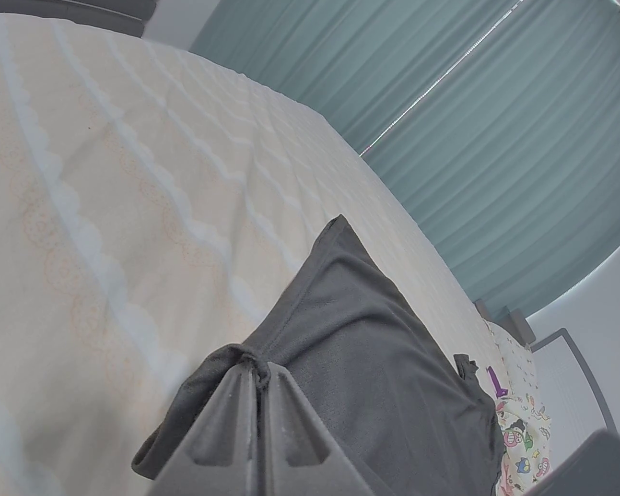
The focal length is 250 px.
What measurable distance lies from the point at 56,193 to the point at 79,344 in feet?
0.284

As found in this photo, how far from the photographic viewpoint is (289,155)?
407 millimetres

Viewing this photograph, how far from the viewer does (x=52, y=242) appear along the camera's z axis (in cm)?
8.0

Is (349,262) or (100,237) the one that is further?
(349,262)

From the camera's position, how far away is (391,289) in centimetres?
32.3

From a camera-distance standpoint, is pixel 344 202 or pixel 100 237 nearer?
pixel 100 237

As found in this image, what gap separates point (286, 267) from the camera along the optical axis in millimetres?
217

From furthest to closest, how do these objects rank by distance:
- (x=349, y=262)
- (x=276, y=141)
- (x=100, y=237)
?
(x=276, y=141) > (x=349, y=262) > (x=100, y=237)

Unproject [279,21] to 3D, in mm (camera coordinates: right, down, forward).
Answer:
(-131, -1589, 1357)

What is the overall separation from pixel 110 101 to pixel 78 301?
198mm

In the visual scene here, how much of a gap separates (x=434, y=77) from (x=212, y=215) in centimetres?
170.1

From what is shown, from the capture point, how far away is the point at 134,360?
88mm

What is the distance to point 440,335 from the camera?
46.7 centimetres

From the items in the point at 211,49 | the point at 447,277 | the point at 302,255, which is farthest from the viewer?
the point at 211,49

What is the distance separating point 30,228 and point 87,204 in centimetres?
3.7

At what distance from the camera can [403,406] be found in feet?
0.703

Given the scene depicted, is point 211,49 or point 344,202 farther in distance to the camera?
point 211,49

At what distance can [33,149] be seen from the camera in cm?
8.5

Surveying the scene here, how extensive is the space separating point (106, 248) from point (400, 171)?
1660mm

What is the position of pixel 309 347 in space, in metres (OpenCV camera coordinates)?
(0.001, 0.069, 0.168)

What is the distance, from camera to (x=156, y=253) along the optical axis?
0.416 ft

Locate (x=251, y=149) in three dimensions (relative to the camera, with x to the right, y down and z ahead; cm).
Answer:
(-7.2, -12.6, 29.7)

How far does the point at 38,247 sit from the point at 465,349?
78.2 cm
